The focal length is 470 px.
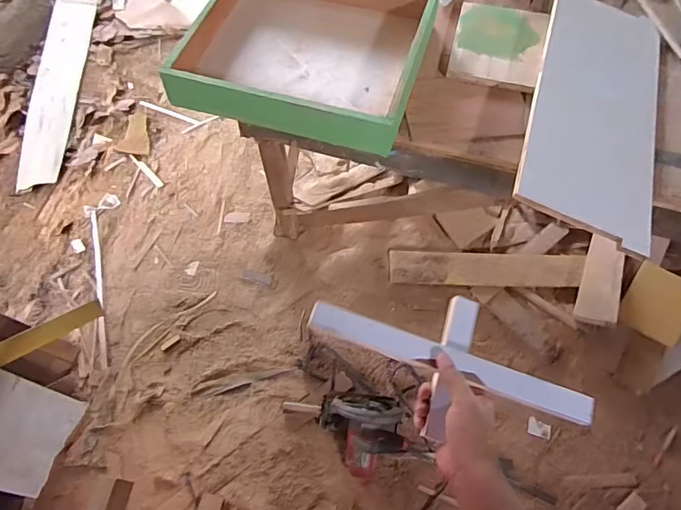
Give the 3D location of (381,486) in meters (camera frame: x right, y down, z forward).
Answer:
(0.123, 0.713, 1.414)

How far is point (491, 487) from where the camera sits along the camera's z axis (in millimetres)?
508

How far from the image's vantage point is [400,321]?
1709 millimetres

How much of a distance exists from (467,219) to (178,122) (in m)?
1.344

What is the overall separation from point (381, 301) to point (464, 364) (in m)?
1.130

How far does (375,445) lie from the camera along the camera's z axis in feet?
4.331

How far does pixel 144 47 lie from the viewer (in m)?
2.373

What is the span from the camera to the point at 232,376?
5.315ft

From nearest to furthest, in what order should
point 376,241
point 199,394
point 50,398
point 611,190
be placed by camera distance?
point 611,190, point 50,398, point 199,394, point 376,241

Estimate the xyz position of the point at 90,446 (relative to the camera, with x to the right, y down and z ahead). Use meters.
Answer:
(-0.816, 0.627, 1.471)

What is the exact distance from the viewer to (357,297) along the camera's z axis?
1.733 m

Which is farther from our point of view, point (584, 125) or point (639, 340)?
point (639, 340)

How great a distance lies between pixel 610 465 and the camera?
57.90 inches

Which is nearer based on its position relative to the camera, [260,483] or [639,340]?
[260,483]

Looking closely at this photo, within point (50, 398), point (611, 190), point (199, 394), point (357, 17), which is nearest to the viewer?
point (611, 190)

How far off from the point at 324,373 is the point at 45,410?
877 millimetres

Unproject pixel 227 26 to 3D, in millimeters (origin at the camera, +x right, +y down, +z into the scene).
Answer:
(-291, -586, 1214)

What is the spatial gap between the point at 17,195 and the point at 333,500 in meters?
1.756

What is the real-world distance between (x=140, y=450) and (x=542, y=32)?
168.7 cm

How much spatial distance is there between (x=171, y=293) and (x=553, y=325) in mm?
1392

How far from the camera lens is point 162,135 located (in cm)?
210.1

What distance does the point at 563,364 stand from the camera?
164.2 cm

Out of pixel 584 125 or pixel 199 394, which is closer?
pixel 584 125
